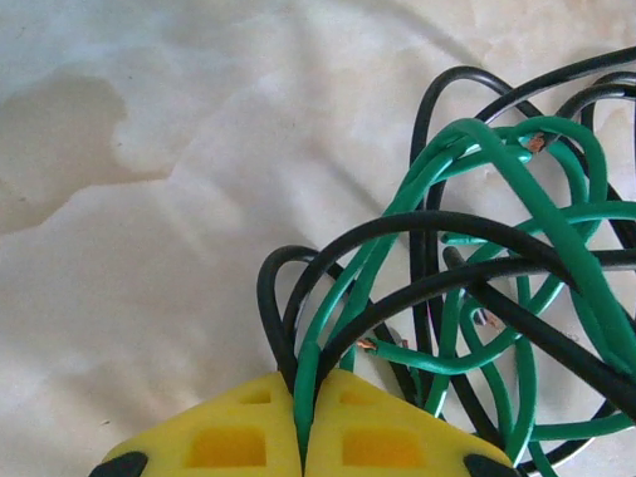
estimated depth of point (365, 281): 0.097 meters
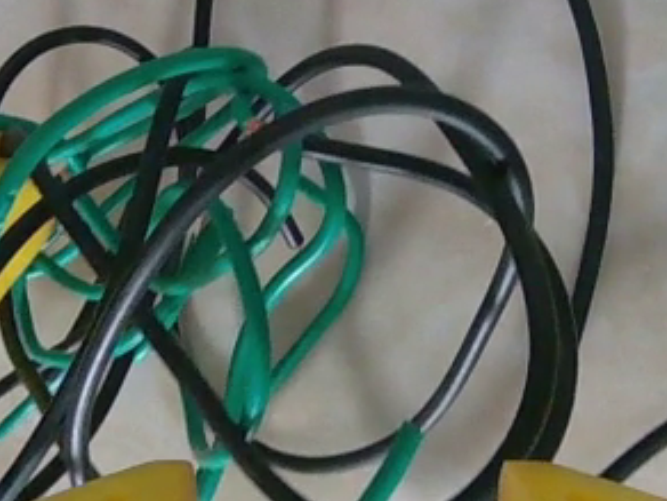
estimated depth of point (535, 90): 0.154 meters
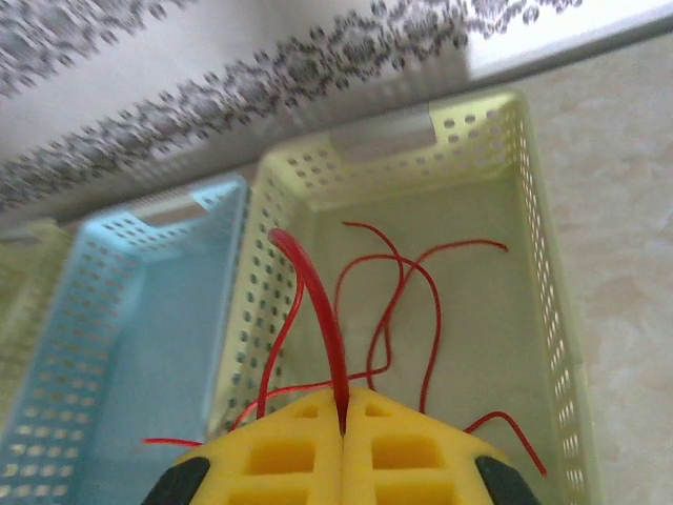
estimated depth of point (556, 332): 0.221 meters
